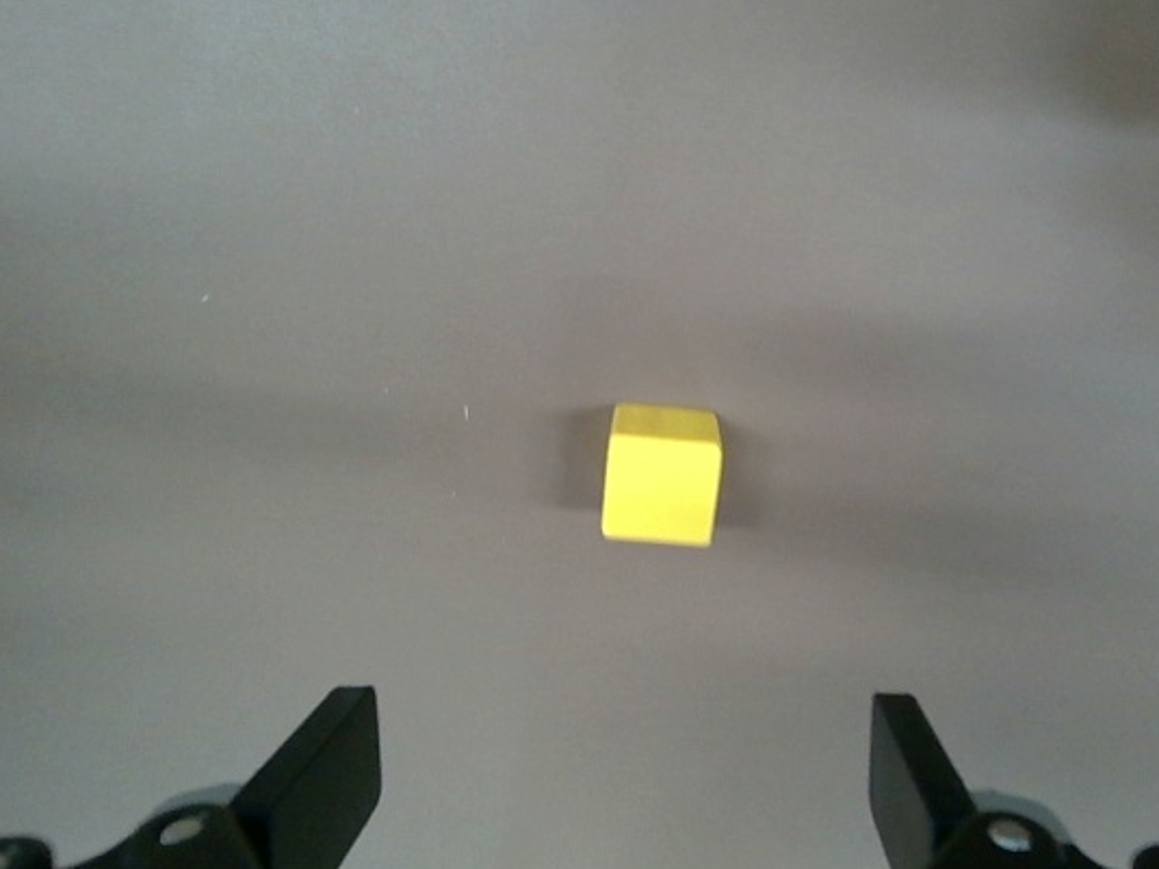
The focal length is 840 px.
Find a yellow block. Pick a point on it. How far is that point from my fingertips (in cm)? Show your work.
Where the fingertips would meet: pixel (632, 714), depth ≈ 16.4 cm
Yellow block: pixel (666, 449), depth ≈ 37.0 cm
Ahead = object depth - fingertip depth = 37.0 - 16.4 = 20.6 cm
Right of the fingertips ≈ 0.1 cm
Down from the fingertips ≈ -4.2 cm
Distance = √(ahead² + right² + down²) = √(20.6² + 0.1² + (-4.2)²) = 21.0 cm
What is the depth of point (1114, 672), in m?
0.469
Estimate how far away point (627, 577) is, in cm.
44.2
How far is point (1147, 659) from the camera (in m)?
0.467
